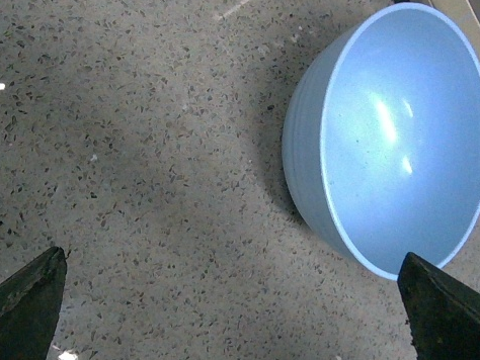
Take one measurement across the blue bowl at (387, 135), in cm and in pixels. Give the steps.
True span ≈ 12.0 cm
Edges: (387, 8), (387, 277)
Span in the image = 277 − 8 = 269 px
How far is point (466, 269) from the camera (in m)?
0.313
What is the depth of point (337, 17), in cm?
23.9
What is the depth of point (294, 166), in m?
0.186
